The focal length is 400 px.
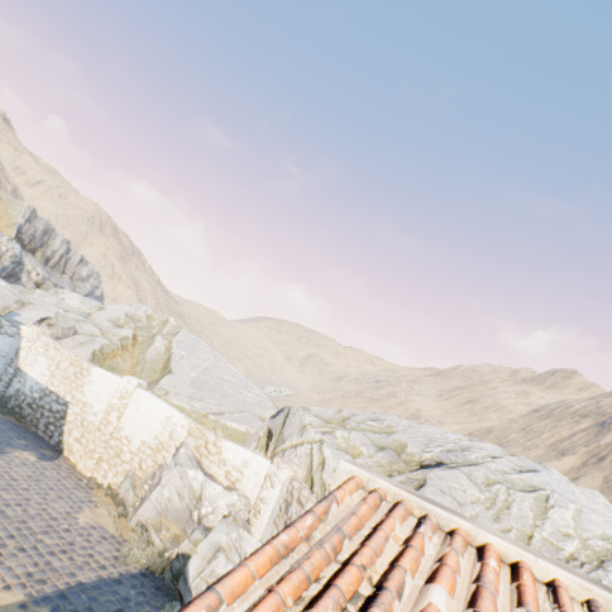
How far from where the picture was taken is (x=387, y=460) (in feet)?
39.7

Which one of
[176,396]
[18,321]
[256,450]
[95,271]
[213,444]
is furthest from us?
[95,271]

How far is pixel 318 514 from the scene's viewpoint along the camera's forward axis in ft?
8.03

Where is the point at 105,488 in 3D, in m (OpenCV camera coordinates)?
(-6.09, 5.57, 12.11)

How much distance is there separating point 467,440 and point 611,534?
524cm

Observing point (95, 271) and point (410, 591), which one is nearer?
point (410, 591)

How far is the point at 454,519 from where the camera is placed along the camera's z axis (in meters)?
2.70

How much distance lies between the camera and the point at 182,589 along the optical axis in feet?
27.2

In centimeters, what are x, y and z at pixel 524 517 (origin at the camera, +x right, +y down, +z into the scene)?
(572, 558, 1067)

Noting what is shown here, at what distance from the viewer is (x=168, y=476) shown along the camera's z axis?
10854 millimetres

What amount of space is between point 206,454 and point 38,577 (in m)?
4.62

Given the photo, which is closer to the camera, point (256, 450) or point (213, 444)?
point (213, 444)

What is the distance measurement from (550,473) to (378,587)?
1668 cm

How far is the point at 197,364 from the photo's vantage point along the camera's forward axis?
20070 millimetres

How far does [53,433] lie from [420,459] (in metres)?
12.6

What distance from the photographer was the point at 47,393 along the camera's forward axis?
14943 millimetres

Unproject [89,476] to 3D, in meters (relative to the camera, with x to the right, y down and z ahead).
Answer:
(-6.87, 5.41, 12.61)

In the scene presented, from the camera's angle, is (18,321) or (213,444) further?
(18,321)

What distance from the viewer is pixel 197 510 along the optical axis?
10.2 meters

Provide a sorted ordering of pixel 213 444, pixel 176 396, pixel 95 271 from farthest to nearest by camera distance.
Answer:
pixel 95 271, pixel 176 396, pixel 213 444

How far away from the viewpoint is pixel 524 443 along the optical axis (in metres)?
50.6

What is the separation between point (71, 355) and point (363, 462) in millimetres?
11477

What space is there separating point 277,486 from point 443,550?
820 centimetres
